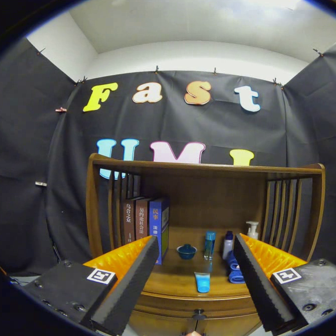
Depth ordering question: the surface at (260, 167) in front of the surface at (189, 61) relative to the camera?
yes
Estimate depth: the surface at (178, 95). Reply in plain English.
I'd estimate 43.4 inches.
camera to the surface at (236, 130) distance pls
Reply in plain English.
That's 39.5 inches.
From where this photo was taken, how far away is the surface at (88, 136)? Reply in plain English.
Roughly 43.5 inches from the viewpoint.
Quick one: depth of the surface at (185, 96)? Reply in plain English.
Depth: 43.1 inches.
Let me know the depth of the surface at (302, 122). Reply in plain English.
The depth is 32.5 inches.
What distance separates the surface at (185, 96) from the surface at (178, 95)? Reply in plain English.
They're about 2.2 inches apart.
